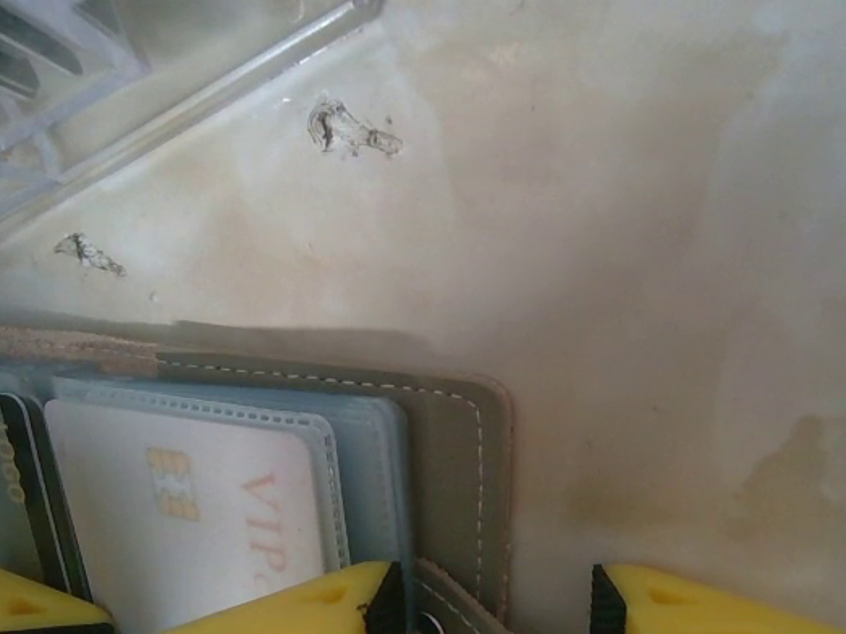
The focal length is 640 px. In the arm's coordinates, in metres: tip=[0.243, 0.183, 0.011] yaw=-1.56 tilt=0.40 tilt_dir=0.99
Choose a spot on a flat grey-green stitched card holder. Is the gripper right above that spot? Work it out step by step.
Flat grey-green stitched card holder: at (465, 460)
Where the gripper would land: (507, 581)
Offset right in the image ~ -0.007 m
Offset up in the image ~ 0.018 m
Image right, in the arm's axes = (cos(yaw), sin(yaw)) = (cos(-1.56), sin(-1.56)) = (0.011, -1.000)
Image up, in the arm's axes = (-sin(yaw), cos(yaw)) = (1.000, 0.011)
Move = offset right * image right + offset up * image up = -0.007 * (0.011, -1.000) + 0.018 * (1.000, 0.011) = (0.018, 0.007) m
Goal = tip + move = (0.243, 0.183) + (0.018, 0.007) = (0.261, 0.190) m
Length of the move = sqrt(0.018**2 + 0.007**2) = 0.019 m
Lined up (within 0.02 m)? 0.019 < 0.02, so yes
